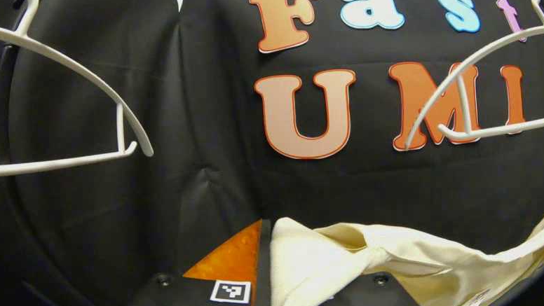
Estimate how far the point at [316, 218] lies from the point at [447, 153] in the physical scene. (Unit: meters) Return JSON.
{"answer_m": 0.502}

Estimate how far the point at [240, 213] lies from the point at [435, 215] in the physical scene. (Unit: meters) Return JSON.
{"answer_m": 0.704}

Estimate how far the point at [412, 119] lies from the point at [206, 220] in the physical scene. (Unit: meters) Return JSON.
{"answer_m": 0.751}

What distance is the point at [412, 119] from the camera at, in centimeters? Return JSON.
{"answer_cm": 57.4}

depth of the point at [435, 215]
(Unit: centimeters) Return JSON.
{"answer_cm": 60.7}

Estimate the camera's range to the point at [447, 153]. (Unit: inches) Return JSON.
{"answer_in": 21.9}

